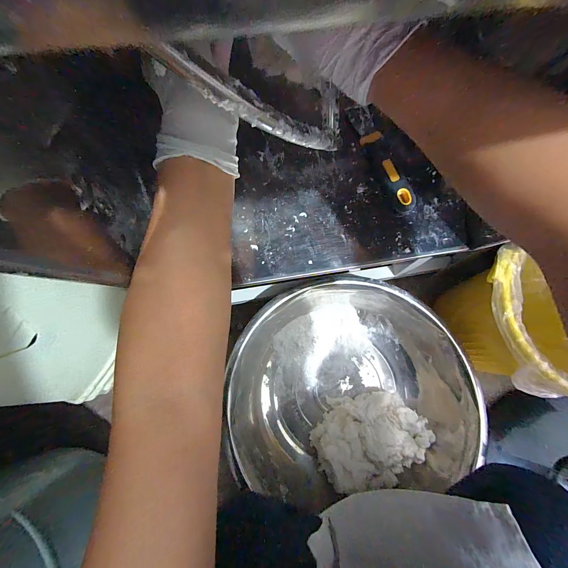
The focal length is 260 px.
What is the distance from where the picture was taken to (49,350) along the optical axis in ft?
1.25

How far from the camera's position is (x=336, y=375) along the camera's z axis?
0.61 m

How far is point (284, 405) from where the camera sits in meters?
0.59

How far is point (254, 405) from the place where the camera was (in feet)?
1.70

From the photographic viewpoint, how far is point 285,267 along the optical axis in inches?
12.99

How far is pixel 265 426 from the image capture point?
52.2 centimetres

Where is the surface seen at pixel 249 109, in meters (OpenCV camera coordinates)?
(-0.023, -0.117, 0.174)

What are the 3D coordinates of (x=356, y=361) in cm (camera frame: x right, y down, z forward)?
(17.3, 18.4, 61.7)

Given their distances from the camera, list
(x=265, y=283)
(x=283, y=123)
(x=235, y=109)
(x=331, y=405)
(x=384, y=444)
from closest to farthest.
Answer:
(x=235, y=109) → (x=283, y=123) → (x=265, y=283) → (x=384, y=444) → (x=331, y=405)

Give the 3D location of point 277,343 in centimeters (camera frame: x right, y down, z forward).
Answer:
(-1.6, 13.9, 60.4)

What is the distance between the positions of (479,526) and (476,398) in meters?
0.26

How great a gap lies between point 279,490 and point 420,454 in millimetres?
285

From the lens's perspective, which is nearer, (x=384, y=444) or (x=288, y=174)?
(x=288, y=174)

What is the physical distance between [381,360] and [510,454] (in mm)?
354

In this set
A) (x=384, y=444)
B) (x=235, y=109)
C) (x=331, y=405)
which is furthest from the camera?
(x=331, y=405)

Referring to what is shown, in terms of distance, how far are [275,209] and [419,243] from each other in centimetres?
19.4

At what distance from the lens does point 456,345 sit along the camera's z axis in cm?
49.2

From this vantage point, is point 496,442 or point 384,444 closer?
point 384,444

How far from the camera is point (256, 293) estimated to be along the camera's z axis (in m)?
0.58

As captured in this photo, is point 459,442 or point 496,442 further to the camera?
point 496,442

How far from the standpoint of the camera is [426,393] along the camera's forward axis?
1.793 ft

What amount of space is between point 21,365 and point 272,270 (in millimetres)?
368
